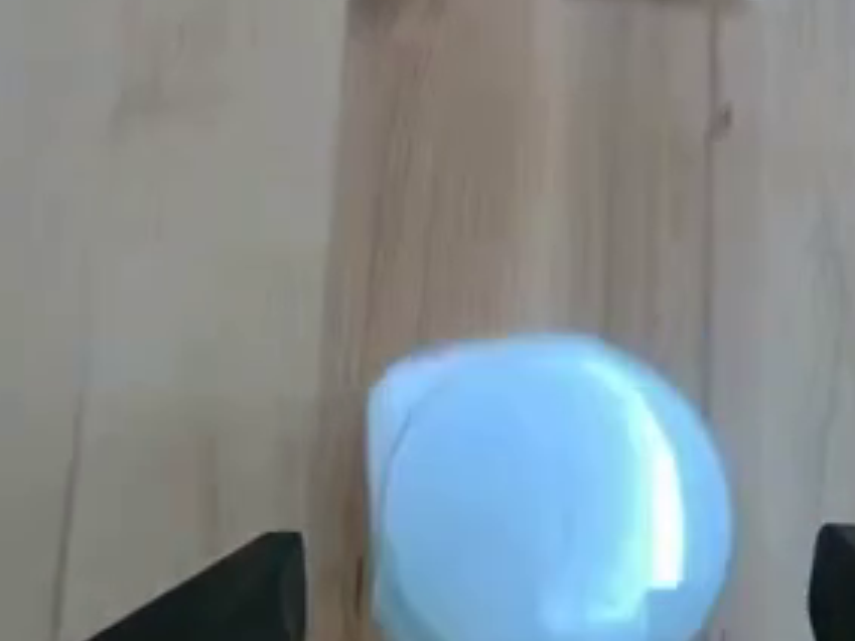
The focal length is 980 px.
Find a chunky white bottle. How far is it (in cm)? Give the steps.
Location: (542, 461)
Endpoints: (375, 536), (731, 517)
Apparent size = sqrt((731 - 375)^2 + (536 - 517)^2) = 357 px
Physical size: about 4.1 cm
Distance = focal length * physical size / apparent size = 980 * 4.1 / 357 = 11.3 cm
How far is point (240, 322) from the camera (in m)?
0.192
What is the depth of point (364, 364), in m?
0.193
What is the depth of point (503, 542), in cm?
10.9
